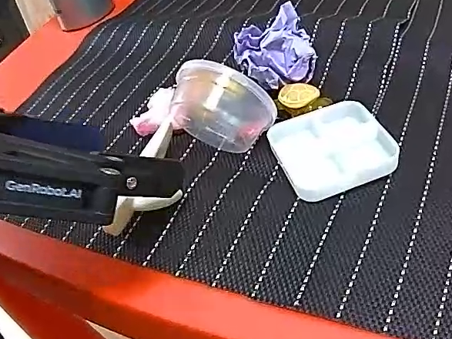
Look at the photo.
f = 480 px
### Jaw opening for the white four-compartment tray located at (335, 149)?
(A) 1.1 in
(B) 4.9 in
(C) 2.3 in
(C) 2.3 in

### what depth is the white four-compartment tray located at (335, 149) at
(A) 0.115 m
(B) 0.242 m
(B) 0.242 m

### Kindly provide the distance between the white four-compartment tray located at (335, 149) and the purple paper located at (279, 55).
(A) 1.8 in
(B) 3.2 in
(B) 3.2 in

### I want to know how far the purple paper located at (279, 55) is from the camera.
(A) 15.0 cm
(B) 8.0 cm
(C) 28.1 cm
(C) 28.1 cm

